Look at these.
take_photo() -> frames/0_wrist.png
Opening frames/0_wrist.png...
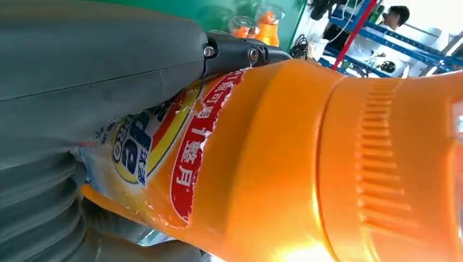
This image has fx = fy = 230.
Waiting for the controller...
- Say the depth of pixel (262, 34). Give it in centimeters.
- approximately 51.4 cm
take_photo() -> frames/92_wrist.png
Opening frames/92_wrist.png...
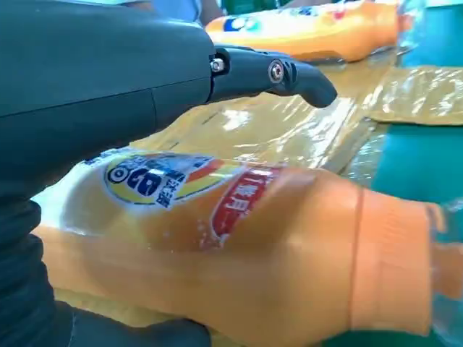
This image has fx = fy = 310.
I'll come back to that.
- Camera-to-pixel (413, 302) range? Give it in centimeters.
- approximately 9.3 cm
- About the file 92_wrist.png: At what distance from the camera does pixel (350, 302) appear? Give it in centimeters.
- approximately 9.5 cm
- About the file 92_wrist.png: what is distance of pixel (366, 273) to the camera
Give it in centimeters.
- approximately 9.5 cm
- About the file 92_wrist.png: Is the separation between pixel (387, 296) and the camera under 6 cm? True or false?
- false
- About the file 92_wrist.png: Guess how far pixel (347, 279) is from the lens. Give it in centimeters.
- approximately 9.5 cm
